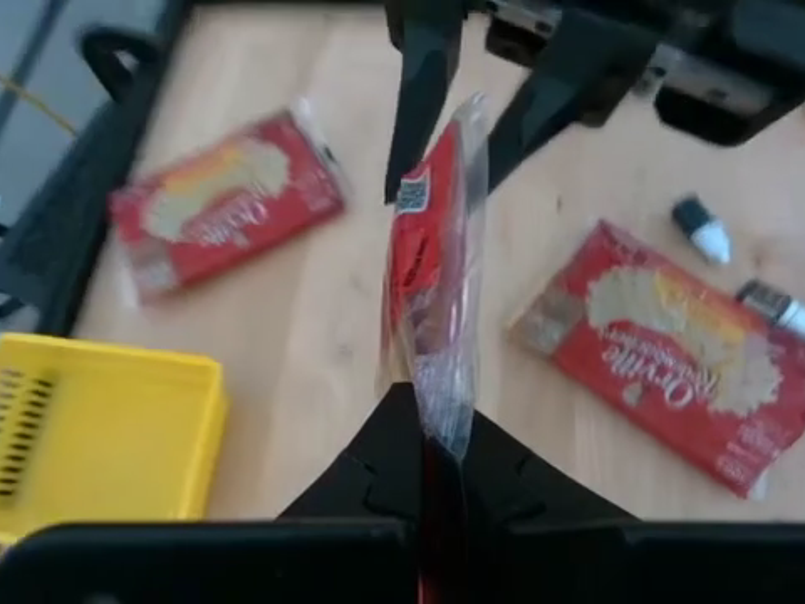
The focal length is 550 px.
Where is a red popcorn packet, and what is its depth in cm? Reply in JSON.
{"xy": [716, 380], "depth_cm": 30.9}
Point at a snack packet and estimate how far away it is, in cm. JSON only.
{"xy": [436, 232], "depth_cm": 10.0}
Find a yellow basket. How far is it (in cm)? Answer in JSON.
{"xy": [86, 435], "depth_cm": 35.0}
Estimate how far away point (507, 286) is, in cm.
36.0
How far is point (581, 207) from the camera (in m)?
0.38
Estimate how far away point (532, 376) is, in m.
0.34
